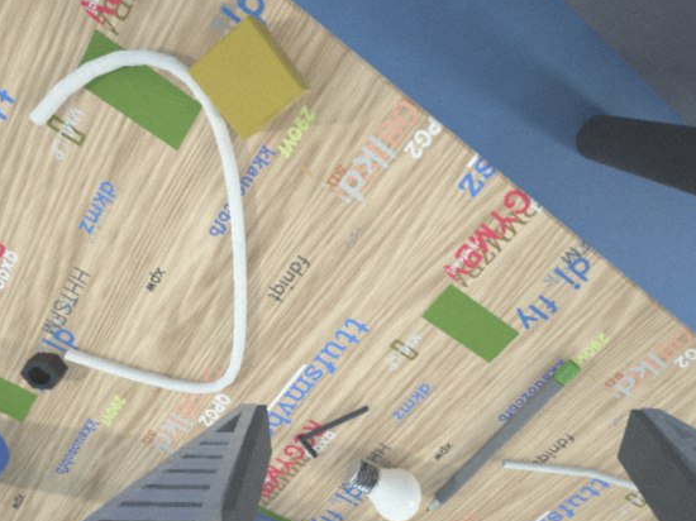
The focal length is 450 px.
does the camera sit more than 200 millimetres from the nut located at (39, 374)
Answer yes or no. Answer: yes
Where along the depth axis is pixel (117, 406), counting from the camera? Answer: ~289 millimetres
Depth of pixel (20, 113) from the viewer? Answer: ~226 millimetres
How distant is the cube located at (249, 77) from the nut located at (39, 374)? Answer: ~223 millimetres
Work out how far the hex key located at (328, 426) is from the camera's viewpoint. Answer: ~287 millimetres
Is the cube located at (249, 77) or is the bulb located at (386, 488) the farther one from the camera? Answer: the bulb
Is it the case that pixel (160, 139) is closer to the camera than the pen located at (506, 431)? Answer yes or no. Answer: yes
